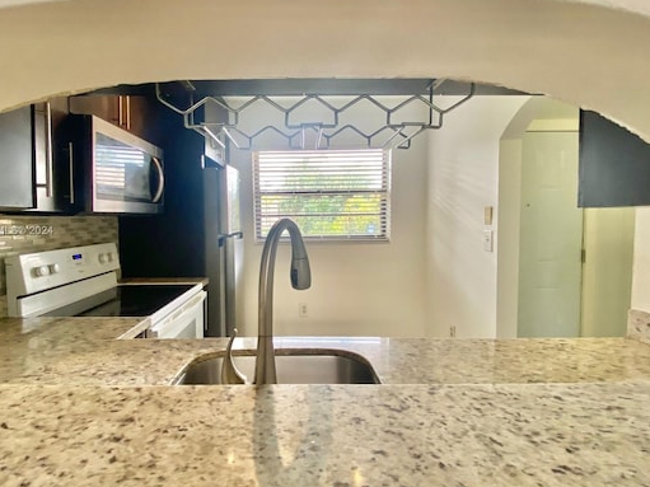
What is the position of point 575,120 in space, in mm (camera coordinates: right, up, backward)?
(1605, 801, -2548)

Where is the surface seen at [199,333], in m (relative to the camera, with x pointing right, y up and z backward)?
(-0.78, -0.55, -2.31)

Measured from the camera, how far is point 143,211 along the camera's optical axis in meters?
1.98

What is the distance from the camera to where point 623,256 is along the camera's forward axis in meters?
2.70

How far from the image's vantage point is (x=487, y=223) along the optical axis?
249 centimetres

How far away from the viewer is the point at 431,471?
45 cm

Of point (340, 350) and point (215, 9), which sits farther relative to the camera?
point (340, 350)

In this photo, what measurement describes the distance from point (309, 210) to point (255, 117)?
1.03 metres

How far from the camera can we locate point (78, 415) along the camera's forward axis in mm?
518

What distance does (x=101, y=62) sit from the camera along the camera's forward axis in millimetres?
480

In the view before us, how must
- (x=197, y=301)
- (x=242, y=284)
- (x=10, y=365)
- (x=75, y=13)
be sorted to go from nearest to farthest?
(x=75, y=13)
(x=10, y=365)
(x=197, y=301)
(x=242, y=284)

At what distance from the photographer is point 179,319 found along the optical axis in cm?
191

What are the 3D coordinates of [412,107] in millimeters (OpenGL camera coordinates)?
(825, 1304, -3648)

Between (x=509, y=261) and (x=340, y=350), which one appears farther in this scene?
(x=509, y=261)

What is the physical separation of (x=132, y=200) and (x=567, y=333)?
289 cm

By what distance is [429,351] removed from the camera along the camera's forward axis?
111 cm

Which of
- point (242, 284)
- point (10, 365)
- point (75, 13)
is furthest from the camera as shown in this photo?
point (242, 284)

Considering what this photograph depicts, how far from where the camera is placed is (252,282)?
3703 millimetres

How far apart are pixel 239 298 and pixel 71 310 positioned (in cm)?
197

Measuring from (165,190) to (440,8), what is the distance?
2.34 m

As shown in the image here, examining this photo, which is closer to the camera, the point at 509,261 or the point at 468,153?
the point at 509,261

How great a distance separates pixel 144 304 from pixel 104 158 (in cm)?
68

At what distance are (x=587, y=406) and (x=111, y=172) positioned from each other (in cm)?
175
